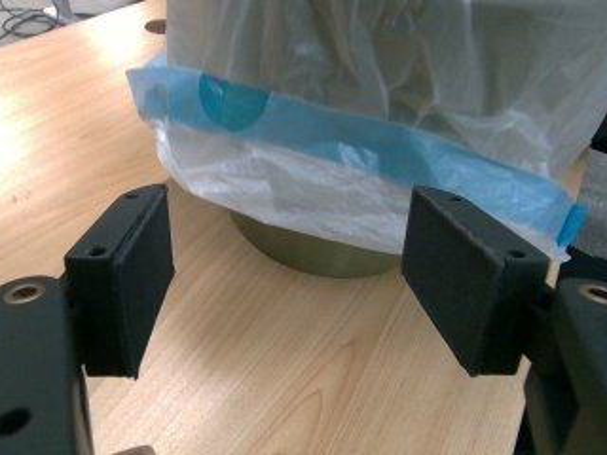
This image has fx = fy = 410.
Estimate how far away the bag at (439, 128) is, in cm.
19.4
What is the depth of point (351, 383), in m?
0.237
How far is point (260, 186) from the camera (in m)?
0.188
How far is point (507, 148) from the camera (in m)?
0.183
